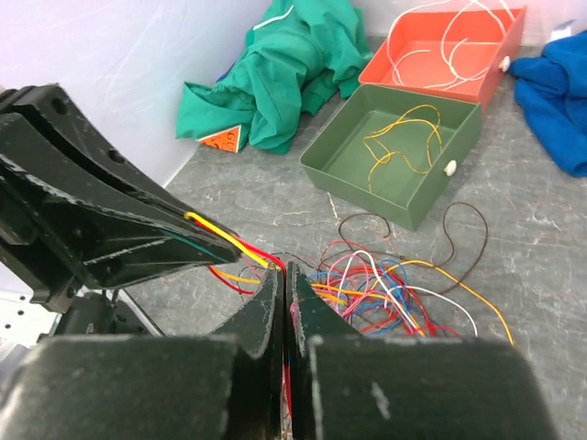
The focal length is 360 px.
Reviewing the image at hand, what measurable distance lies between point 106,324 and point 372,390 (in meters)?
0.534

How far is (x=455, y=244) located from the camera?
451 millimetres

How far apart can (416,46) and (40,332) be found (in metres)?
0.745

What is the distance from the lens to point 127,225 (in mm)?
186

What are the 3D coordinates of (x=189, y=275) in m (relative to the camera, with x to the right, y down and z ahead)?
(-0.172, 0.092, 0.603)

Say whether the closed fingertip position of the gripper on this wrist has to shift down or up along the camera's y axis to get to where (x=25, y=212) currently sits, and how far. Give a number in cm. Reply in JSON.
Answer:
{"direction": "up", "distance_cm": 2.5}

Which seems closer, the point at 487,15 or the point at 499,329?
the point at 499,329

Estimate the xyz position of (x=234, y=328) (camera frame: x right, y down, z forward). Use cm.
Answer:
(-1.3, 2.4, 8.1)

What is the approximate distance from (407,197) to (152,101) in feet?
1.843

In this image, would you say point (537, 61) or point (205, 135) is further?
point (205, 135)

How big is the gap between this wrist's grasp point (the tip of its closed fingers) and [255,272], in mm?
408

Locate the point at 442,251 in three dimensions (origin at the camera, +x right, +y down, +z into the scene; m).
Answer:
(0.191, 0.039, 0.453)

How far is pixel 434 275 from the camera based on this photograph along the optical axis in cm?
44.2

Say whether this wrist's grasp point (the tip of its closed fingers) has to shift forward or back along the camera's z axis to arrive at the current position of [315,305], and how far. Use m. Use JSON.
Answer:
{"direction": "back", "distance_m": 0.052}

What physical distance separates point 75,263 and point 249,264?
1.227 feet

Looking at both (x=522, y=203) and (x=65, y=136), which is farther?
(x=522, y=203)

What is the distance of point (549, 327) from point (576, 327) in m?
0.022

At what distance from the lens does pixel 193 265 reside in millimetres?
204

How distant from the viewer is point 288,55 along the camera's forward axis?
594mm

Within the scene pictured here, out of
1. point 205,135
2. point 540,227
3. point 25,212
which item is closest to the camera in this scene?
point 25,212

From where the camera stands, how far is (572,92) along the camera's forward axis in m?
0.458

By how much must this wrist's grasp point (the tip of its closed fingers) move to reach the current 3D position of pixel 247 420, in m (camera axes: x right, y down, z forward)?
(-0.004, 0.005, -0.103)

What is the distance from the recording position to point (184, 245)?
196mm

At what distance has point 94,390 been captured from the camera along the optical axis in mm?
31

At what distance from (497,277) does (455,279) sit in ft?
0.148

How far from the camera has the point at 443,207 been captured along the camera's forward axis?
0.483 m

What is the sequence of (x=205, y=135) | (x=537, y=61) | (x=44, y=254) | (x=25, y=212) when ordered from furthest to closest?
(x=205, y=135) → (x=537, y=61) → (x=44, y=254) → (x=25, y=212)
